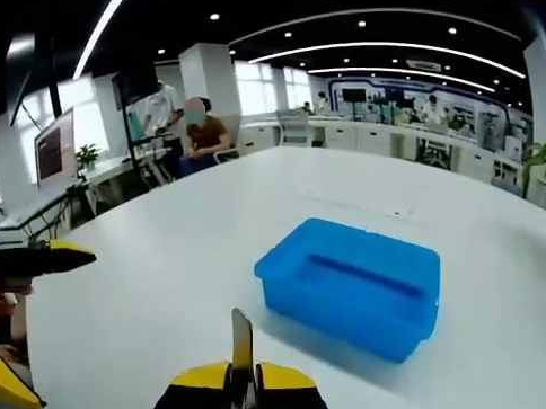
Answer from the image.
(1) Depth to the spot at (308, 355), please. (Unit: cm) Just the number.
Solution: 17.6
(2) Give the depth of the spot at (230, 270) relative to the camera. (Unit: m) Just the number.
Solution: 0.295
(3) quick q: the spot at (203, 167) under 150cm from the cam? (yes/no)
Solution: no
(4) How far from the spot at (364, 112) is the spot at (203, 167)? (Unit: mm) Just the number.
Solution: 4181
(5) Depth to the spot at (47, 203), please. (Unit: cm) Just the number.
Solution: 43.9
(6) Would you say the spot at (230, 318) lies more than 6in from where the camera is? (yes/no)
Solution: yes
